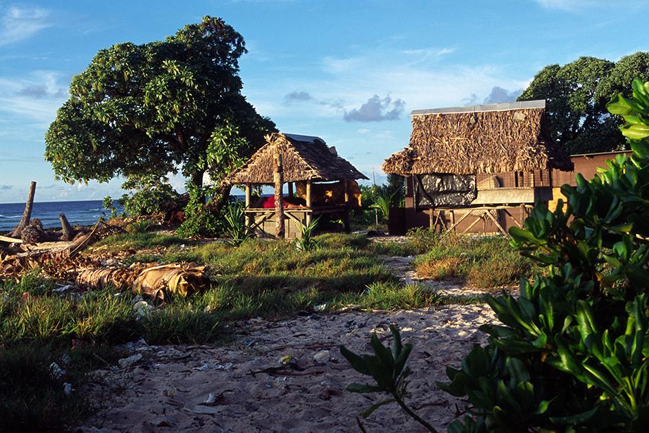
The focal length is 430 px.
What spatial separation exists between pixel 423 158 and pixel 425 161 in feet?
0.47

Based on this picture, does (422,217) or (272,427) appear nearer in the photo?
(272,427)

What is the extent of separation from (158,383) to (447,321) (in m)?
2.98

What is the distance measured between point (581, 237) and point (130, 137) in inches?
691

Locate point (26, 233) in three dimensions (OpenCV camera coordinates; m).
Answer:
(-10.17, 0.59, 14.59)

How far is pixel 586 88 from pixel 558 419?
93.3ft

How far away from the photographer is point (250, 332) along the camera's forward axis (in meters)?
4.48

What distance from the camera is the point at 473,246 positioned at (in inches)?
354

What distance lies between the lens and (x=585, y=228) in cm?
138

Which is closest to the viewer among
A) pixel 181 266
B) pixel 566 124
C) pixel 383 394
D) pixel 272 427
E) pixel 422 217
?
pixel 272 427

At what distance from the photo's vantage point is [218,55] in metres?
17.4

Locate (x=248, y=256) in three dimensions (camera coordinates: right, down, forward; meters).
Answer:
(-1.52, 0.80, 8.55)

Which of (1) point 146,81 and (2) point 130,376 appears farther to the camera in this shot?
(1) point 146,81

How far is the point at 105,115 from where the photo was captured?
14.9 metres

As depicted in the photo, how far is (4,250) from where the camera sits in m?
10.0

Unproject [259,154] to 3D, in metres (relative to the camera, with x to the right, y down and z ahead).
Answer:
(-2.13, -2.03, 14.03)

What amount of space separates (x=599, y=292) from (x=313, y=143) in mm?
14842

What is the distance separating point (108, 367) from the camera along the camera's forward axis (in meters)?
3.31

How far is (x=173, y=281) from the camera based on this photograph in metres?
5.77

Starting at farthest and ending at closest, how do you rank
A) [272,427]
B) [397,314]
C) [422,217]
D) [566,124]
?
1. [566,124]
2. [422,217]
3. [397,314]
4. [272,427]

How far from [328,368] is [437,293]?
2.60 metres

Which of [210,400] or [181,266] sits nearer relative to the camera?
[210,400]

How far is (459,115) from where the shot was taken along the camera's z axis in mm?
14242
